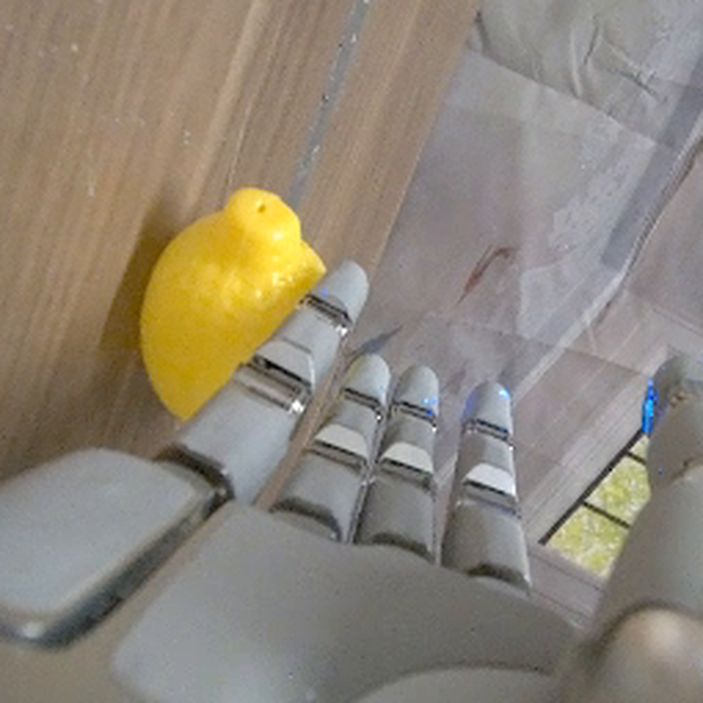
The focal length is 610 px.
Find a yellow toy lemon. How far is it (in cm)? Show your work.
Pixel: (241, 266)
Opposite edges: (146, 363), (294, 215)
Apparent size = sqrt((294 - 146)**2 + (363 - 215)**2) = 209 px
True size ~ 6.0 cm
Distance = focal length * true size / apparent size = 610 * 6.0 / 209 = 17.5 cm
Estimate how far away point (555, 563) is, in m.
0.55
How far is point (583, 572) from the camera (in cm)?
55.5
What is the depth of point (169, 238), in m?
0.19
